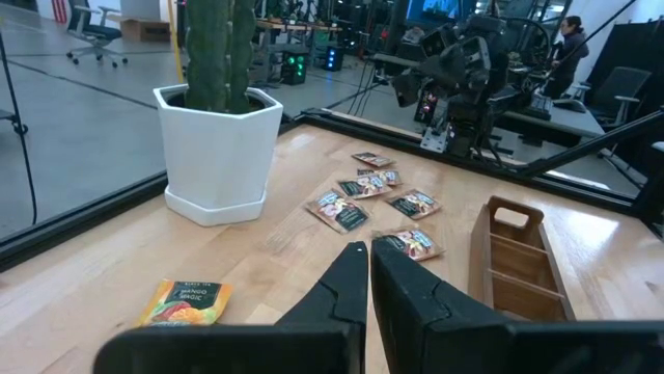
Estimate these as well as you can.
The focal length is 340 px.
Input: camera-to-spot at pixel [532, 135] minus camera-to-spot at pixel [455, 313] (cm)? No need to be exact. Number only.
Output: 103
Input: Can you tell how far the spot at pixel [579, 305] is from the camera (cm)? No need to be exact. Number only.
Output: 38
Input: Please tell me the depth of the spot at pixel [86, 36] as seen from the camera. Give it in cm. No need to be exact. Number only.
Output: 364
